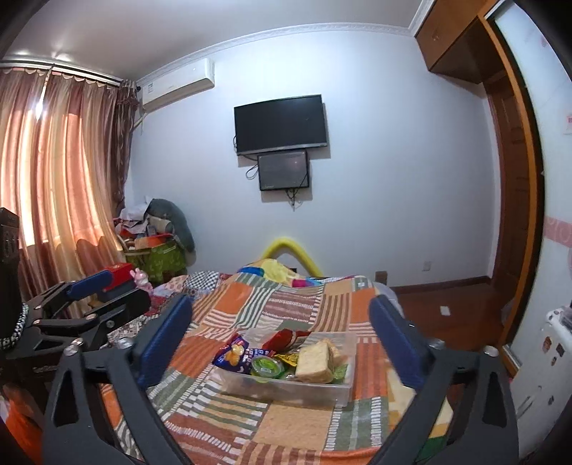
Report the depth difference of pixel (x=372, y=149) with respect to pixel (x=249, y=282). A rough figure will do. Answer: Pixel (x=372, y=149) is farther by 0.5 meters.
Looking at this photo, is pixel (x=164, y=401) or pixel (x=241, y=163) farther from where the picture was taken? Answer: Looks like pixel (x=241, y=163).
Ranking pixel (x=177, y=150) and pixel (x=351, y=365) by distance from the camera, which comes out farther? Answer: Pixel (x=177, y=150) is deeper.
Compute the norm of the vector from pixel (x=177, y=150) to pixel (x=372, y=149). A rough figure will do. Answer: Around 1.7 meters.
Depth reading at pixel (x=267, y=144)? A rough figure will do. Answer: About 1.6 meters.
